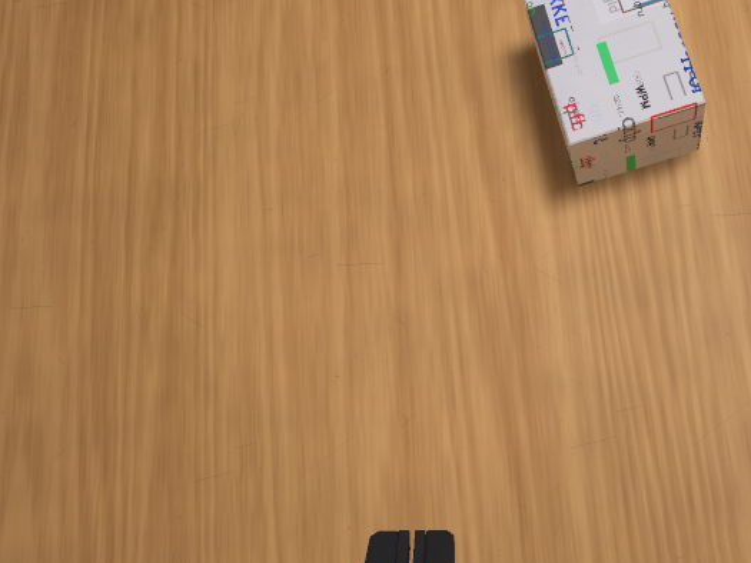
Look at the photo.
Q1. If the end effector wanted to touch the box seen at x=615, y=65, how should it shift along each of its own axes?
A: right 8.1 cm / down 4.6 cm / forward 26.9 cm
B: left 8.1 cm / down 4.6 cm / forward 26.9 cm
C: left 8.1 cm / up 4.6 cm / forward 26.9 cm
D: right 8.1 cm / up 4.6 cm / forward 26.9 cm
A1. D: right 8.1 cm / up 4.6 cm / forward 26.9 cm

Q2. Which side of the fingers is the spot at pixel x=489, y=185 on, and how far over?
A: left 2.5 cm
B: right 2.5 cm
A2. B: right 2.5 cm

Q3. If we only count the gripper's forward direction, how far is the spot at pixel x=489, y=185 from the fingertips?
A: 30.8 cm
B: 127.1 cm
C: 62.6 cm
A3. A: 30.8 cm

